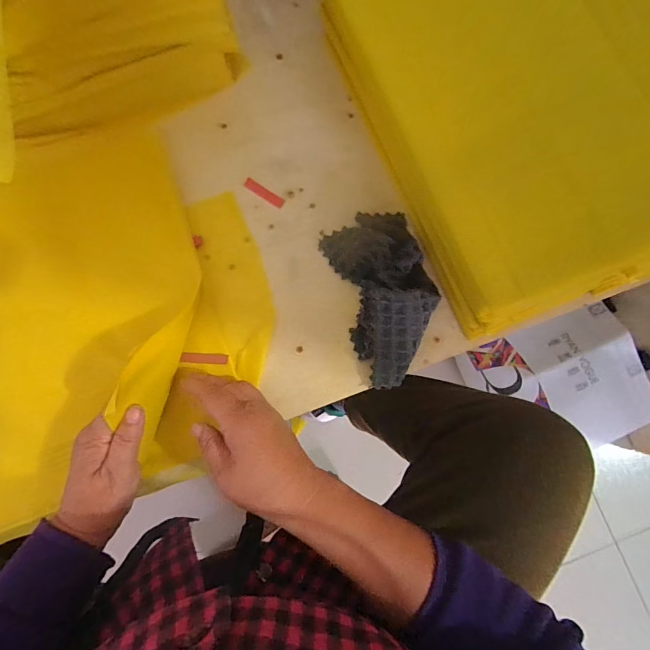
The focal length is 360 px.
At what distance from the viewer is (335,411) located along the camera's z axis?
679 millimetres

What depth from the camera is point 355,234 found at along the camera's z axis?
1.167 ft

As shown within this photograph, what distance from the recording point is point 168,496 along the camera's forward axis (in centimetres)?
55.7

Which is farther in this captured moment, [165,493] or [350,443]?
[350,443]

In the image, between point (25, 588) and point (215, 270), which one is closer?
point (25, 588)

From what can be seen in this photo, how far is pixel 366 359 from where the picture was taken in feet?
1.122

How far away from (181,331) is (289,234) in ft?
0.471

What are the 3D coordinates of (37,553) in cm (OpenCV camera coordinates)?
(-21.7, 17.3, 27.1)

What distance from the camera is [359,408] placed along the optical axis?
57.6 cm

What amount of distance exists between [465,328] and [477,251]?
0.419ft

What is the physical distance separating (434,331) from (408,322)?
4.8 cm

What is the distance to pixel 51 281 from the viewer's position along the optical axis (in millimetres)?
356

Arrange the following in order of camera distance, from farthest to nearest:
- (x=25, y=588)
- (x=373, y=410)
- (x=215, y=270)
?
(x=373, y=410) > (x=215, y=270) > (x=25, y=588)

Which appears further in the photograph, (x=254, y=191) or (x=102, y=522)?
(x=254, y=191)

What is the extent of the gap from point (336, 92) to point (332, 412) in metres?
0.509

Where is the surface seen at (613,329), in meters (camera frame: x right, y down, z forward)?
(0.490, 0.008, 0.610)

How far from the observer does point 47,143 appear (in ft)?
1.213

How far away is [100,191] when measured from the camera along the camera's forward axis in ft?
1.199

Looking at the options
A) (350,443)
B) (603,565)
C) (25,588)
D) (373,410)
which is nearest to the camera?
(25,588)

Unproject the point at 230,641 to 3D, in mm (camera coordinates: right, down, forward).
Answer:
(-50, 168, 190)

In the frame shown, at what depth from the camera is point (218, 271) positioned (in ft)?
1.202

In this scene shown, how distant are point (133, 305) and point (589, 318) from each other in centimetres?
70.5

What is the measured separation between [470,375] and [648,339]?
33.0cm
